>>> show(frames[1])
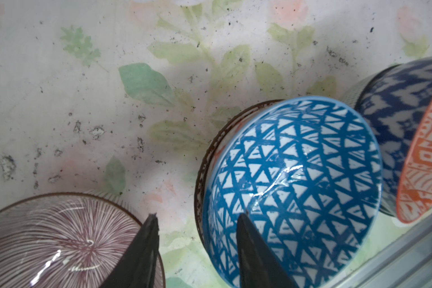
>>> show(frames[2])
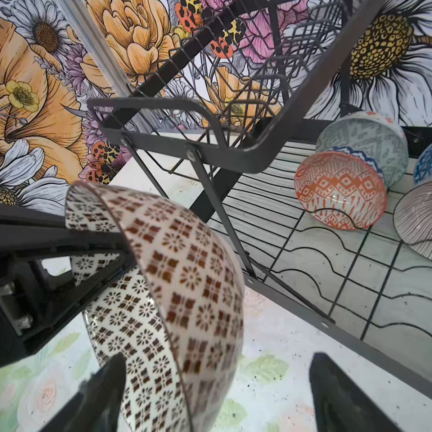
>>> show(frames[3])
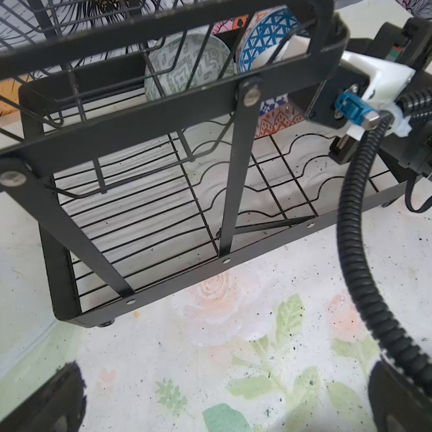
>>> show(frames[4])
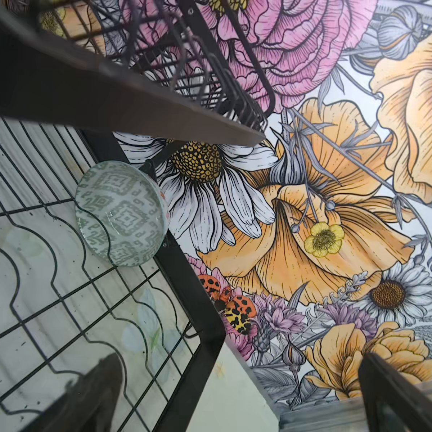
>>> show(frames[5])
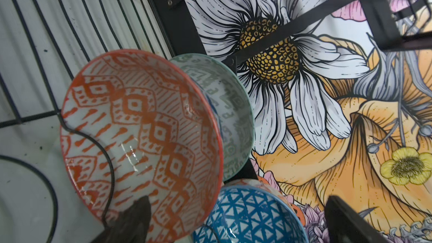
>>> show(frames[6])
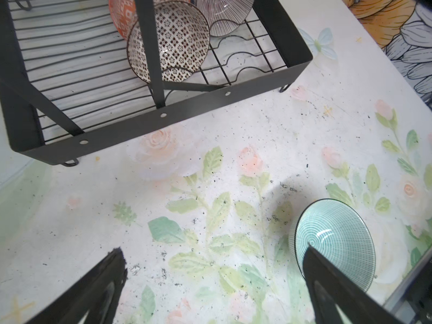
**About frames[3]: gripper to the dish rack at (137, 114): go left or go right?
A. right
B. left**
B. left

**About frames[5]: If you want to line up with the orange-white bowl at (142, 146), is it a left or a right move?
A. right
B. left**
B. left

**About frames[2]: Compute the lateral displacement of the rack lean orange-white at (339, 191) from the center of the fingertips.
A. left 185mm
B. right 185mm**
B. right 185mm

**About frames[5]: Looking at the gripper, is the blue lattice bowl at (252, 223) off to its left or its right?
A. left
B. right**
B. right

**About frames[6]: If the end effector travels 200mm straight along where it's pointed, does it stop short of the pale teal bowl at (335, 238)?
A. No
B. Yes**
A. No

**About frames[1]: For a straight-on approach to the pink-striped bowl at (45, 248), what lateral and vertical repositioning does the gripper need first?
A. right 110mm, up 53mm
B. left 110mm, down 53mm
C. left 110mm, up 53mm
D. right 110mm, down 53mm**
B. left 110mm, down 53mm

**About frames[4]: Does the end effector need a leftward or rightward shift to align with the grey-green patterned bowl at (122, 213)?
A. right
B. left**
B. left

